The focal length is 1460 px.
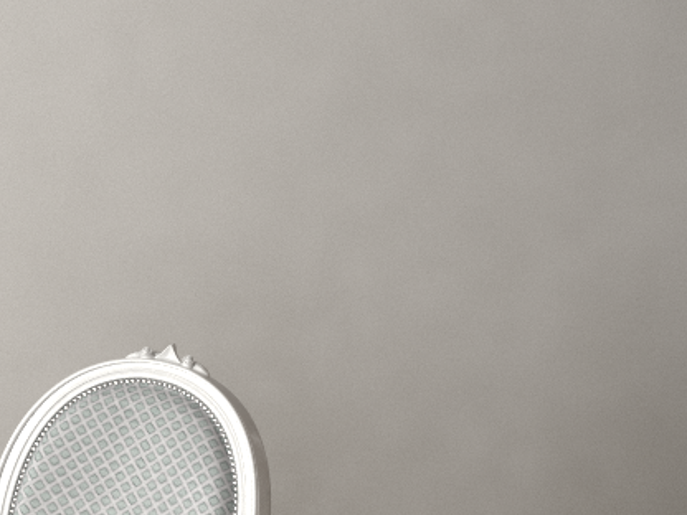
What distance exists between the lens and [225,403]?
1.66 metres

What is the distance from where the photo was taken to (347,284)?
361cm

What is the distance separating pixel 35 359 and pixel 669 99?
1.70m

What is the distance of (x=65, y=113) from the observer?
3419 mm

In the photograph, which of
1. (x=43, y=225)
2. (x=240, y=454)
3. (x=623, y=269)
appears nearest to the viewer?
(x=240, y=454)

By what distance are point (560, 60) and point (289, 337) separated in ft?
3.15

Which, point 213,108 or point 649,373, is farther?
point 649,373

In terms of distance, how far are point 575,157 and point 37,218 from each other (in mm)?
1331

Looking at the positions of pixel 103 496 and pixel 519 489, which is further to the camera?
pixel 519 489

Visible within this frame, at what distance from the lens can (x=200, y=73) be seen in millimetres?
3464

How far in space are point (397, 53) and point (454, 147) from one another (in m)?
0.27

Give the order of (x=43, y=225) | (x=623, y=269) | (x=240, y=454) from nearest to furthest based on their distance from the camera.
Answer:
(x=240, y=454), (x=43, y=225), (x=623, y=269)

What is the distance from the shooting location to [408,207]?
3.61 meters

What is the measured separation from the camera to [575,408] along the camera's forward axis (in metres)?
3.78

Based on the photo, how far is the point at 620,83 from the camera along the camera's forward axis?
366 centimetres

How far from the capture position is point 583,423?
378 centimetres

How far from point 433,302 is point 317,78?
63 cm

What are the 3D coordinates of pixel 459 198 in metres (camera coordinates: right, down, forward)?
(0.29, -0.15, 3.63)

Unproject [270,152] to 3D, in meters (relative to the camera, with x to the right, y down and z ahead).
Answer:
(-0.18, -0.25, 3.52)

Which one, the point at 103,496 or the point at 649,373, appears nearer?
the point at 103,496

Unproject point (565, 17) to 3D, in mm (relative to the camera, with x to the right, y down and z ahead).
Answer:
(550, -595, 3611)

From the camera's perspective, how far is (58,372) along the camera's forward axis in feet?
11.5

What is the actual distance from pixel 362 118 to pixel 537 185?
481mm
